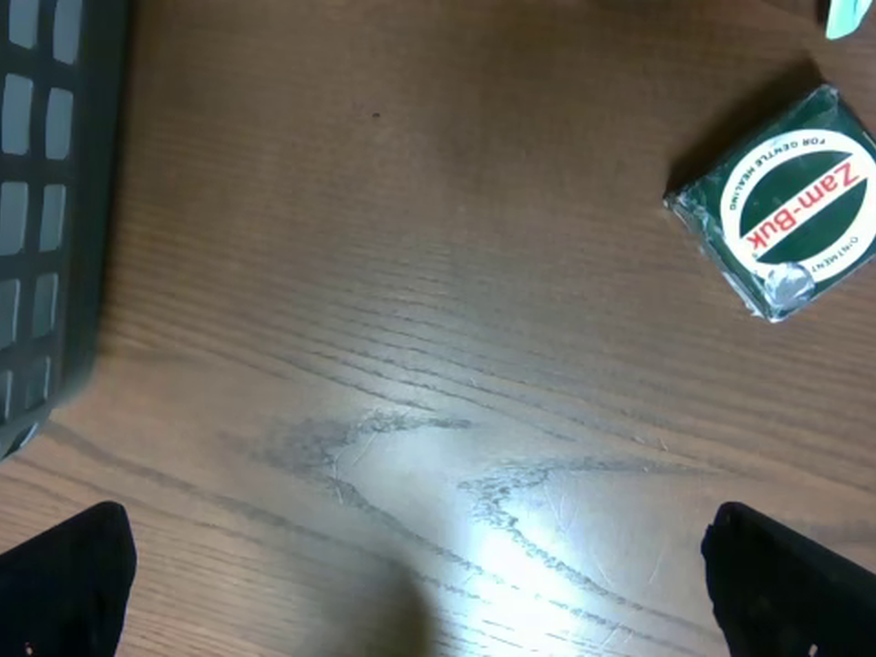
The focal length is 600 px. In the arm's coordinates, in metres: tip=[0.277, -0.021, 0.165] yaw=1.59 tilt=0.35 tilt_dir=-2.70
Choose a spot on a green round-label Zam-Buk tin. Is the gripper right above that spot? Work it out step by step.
Green round-label Zam-Buk tin: pixel (803, 203)
Where the gripper would land: (468, 350)
Error right in the image ≈ 0.122 m
Error up in the image ≈ 0.065 m
Image right, in the arm's axes = (cos(yaw), sin(yaw)) = (cos(1.59), sin(1.59)) = (-0.019, 1.000)
Image up, in the arm's axes = (-sin(yaw), cos(yaw)) = (-1.000, -0.019)
Move = error right * image right + error up * image up = 0.122 * (-0.019, 1.000) + 0.065 * (-1.000, -0.019) = (-0.067, 0.121) m
New position = tip + move = (0.277, -0.021) + (-0.067, 0.121) = (0.210, 0.100) m
Length of the move = sqrt((-0.067)^2 + 0.121^2) = 0.138 m
Lined up (within 0.02 m)? 0.138 >= 0.02, so no
